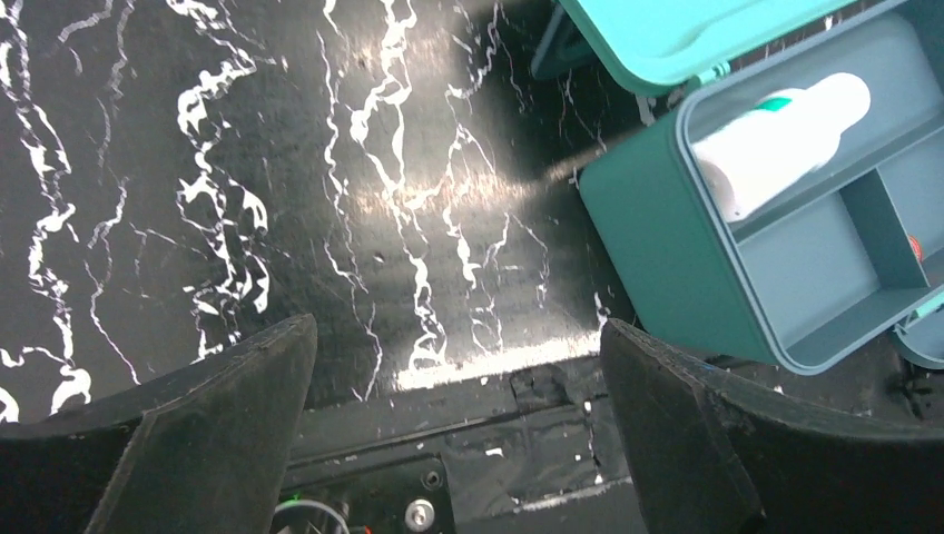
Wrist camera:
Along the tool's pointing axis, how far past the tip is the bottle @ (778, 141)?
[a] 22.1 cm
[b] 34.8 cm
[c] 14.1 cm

c

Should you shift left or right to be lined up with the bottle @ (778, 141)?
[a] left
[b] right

b

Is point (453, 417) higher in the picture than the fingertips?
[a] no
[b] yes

a

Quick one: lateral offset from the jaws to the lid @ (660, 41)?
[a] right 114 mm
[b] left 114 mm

a

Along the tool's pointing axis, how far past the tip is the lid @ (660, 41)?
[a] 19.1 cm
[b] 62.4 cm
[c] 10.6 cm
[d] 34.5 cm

a

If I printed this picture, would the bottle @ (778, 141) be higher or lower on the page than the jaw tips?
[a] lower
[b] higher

b

